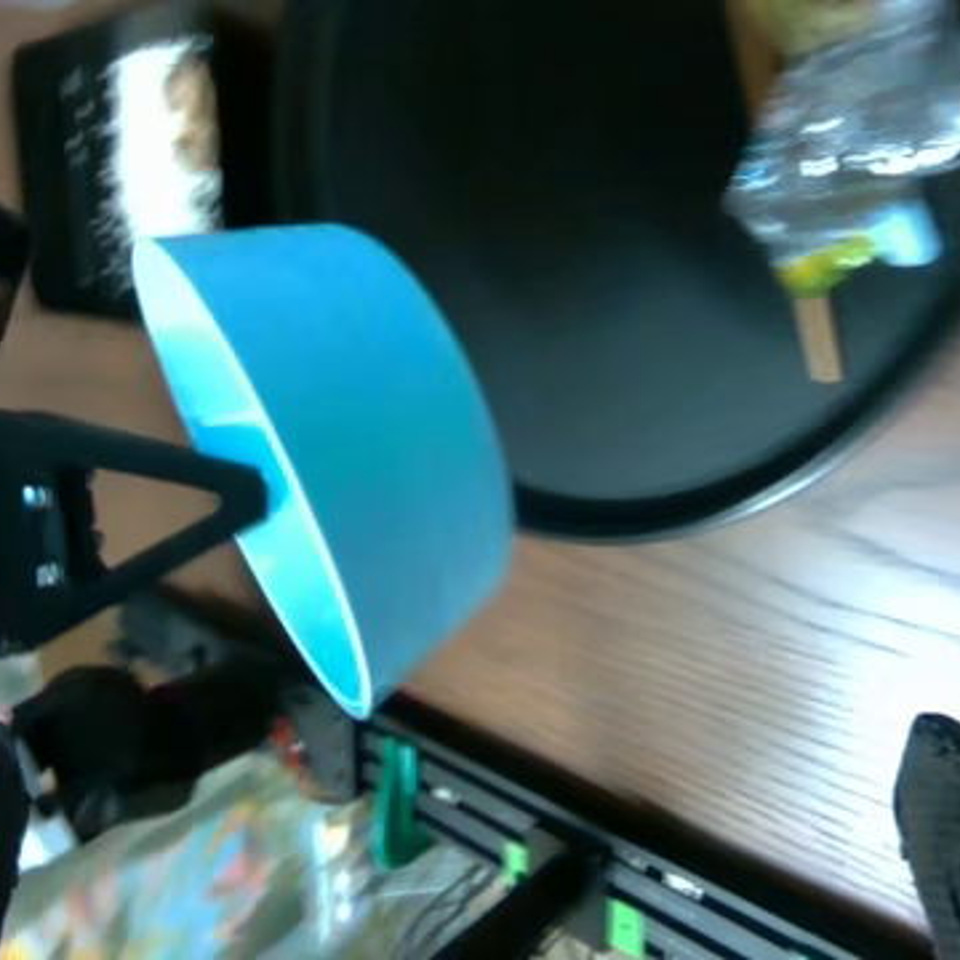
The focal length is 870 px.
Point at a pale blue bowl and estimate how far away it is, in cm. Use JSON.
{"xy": [324, 388], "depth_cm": 16.3}
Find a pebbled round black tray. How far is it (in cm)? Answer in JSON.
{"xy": [513, 132], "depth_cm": 38.2}
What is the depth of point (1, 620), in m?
0.226
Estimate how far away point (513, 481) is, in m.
0.414
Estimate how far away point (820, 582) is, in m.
0.327
